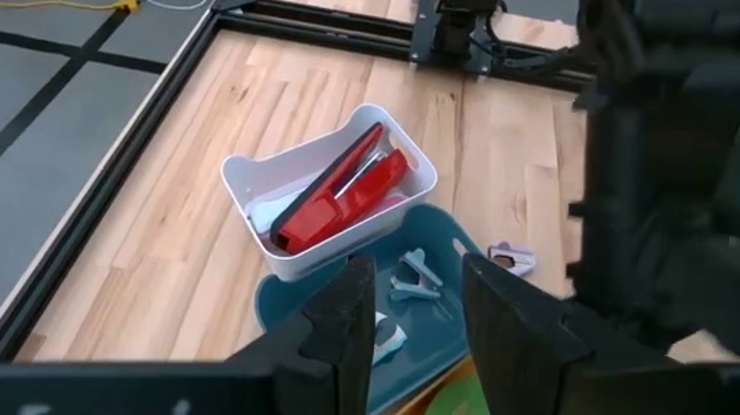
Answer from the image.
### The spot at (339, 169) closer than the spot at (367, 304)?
nope

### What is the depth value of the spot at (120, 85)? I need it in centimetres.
179.7 cm

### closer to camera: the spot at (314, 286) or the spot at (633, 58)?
the spot at (633, 58)

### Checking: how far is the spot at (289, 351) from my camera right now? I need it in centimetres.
6.1 cm

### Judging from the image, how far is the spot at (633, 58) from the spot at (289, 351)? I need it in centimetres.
23.1 cm

